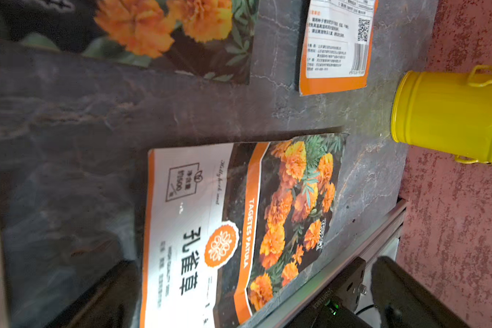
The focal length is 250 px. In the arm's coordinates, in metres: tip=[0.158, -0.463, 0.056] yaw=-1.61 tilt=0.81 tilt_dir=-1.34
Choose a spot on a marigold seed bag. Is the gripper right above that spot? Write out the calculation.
Marigold seed bag: at (240, 229)
Going straight down, the gripper lands at: (195, 221)
Offset right in the image ≈ 0.030 m
Offset up in the image ≈ -0.019 m
Image right, in the arm's axes = (cos(yaw), sin(yaw)) = (cos(-1.61), sin(-1.61)) = (-0.039, -0.999)
Image up, in the arm's axes = (-sin(yaw), cos(yaw)) = (0.999, -0.039)
Move = offset right × image right + offset up × image up = 0.030 × (-0.039, -0.999) + (-0.019) × (0.999, -0.039) = (-0.020, -0.029) m
New position = tip + move = (0.158, -0.463) + (-0.020, -0.029) = (0.138, -0.492) m
Distance to move = √((-0.020)² + (-0.029)²) = 0.035 m
Lined up (within 0.02 m)? 0.035 ≥ 0.02, so no
